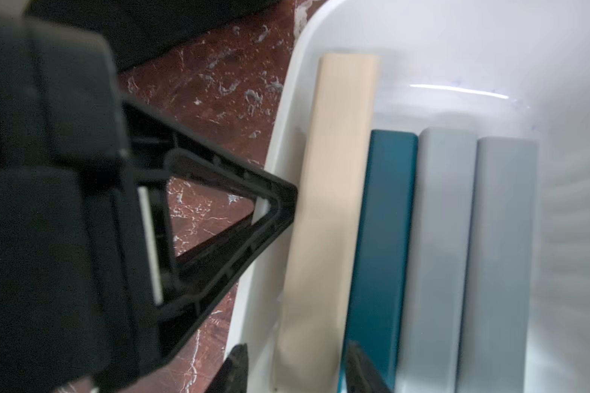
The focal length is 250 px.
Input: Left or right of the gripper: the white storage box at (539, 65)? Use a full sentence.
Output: To bring the tool in line with the white storage box at (539, 65), nudge it right.
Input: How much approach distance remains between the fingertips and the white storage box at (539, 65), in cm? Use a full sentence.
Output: Depth-wise, along the approach, the white storage box at (539, 65) lies in front of the fingers by 9.1 centimeters.
